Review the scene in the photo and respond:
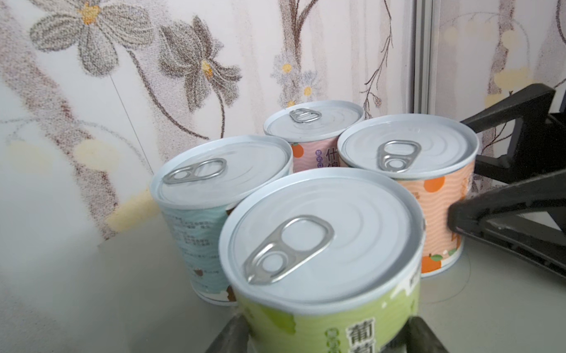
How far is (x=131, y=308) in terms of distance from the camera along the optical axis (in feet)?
0.567

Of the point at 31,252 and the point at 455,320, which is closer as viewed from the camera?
the point at 455,320

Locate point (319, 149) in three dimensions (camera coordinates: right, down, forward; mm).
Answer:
(24, -16, 173)

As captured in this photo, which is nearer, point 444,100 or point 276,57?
point 276,57

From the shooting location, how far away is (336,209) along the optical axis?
107 millimetres

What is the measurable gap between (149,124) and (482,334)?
1.115 feet

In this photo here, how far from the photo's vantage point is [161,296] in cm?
17.5

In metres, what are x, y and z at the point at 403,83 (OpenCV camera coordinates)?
(0.299, -0.215, 0.637)

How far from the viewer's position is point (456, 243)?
0.140 meters

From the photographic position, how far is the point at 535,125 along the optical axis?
15.0cm

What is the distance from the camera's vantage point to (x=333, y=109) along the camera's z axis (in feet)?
0.700

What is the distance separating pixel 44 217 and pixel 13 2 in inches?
6.70

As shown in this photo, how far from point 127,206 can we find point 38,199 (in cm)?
7.0

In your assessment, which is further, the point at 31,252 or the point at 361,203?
the point at 31,252

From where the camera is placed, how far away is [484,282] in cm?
13.1

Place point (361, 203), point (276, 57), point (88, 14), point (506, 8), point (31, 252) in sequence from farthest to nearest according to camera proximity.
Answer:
point (506, 8)
point (276, 57)
point (31, 252)
point (88, 14)
point (361, 203)

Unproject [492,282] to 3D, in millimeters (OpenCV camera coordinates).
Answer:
(108, 51, 129)

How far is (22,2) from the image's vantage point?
0.254 m

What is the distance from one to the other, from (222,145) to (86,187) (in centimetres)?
20.1

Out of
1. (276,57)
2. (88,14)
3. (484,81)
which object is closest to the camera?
(88,14)

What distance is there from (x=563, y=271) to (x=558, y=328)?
0.080ft

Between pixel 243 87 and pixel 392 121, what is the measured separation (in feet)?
0.861

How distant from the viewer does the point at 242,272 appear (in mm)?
91
